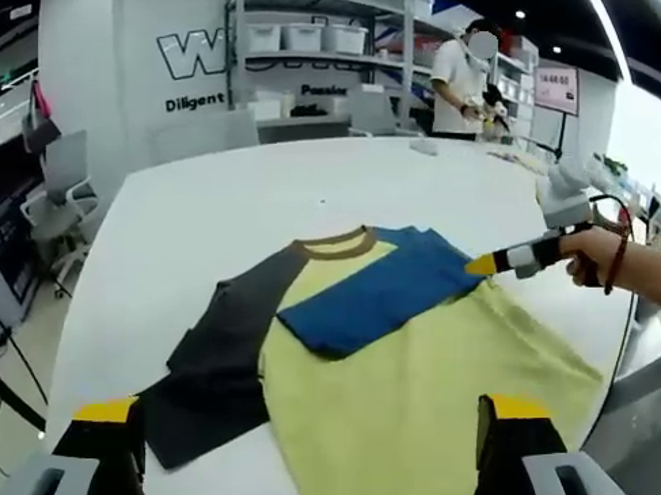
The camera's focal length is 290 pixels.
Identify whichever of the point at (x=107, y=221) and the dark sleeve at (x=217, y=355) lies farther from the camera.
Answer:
the point at (x=107, y=221)
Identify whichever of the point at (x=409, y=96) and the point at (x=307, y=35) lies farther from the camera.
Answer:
the point at (x=409, y=96)
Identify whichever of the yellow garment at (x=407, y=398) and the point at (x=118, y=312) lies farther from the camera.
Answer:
the point at (x=118, y=312)
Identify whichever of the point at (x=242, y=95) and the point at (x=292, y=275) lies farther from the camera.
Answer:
the point at (x=242, y=95)
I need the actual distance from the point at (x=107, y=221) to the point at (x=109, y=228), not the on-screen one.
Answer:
~52 mm
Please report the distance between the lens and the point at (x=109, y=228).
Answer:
~483 mm
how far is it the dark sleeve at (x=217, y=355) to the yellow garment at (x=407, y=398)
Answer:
~186 mm
